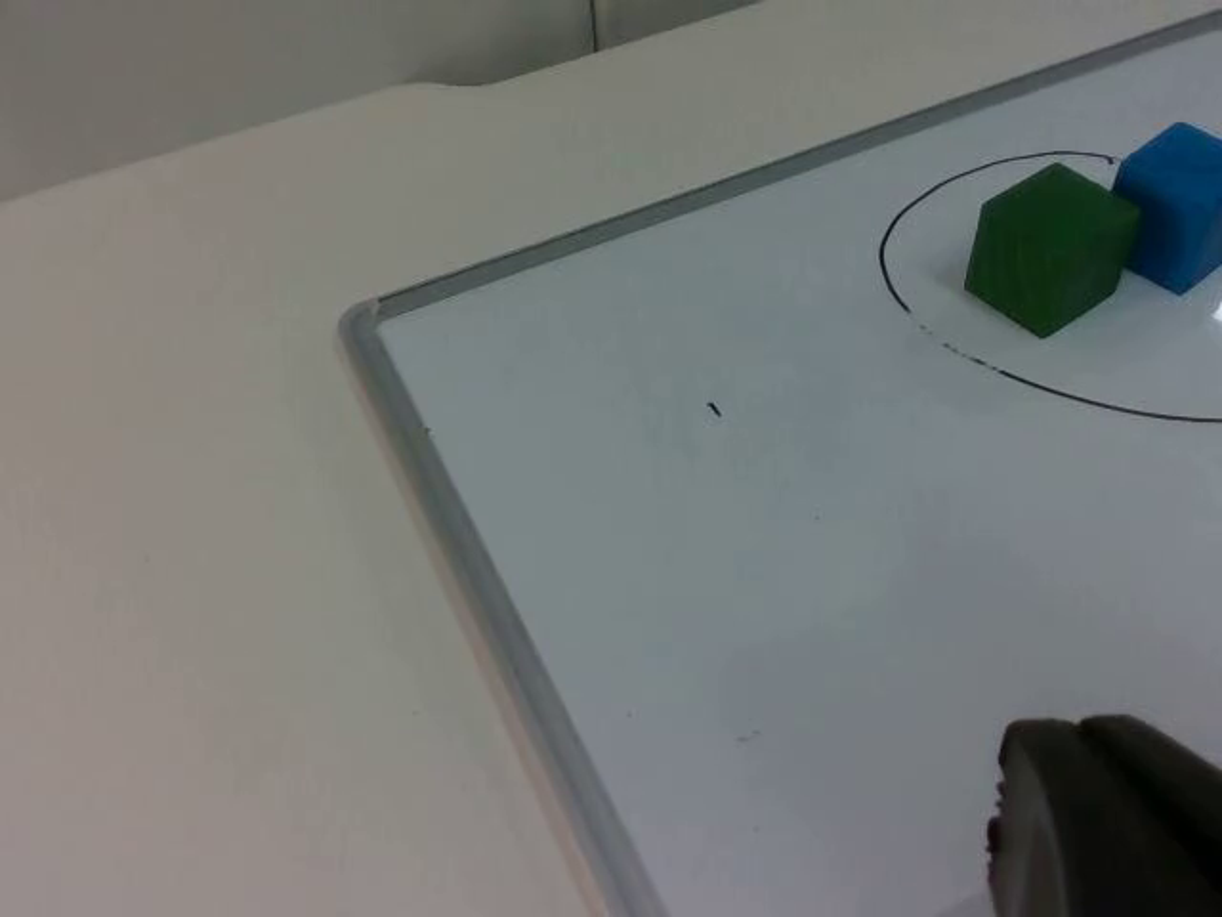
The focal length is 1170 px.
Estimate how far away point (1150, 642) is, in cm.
43.6
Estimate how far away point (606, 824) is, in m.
0.403
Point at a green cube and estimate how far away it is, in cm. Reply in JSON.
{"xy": [1054, 237], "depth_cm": 51.4}
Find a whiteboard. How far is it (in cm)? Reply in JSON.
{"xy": [787, 533], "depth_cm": 48.0}
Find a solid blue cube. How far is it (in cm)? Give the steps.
Location: (1173, 176)
Opposite edges: (1167, 130), (1167, 287)
Size in the image = 287 - 130 = 157 px
Real size ~ 7.2 cm
Depth = focal length * real size / size in the image = 1170 * 7.2 / 157 = 53.7 cm
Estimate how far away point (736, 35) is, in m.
0.743
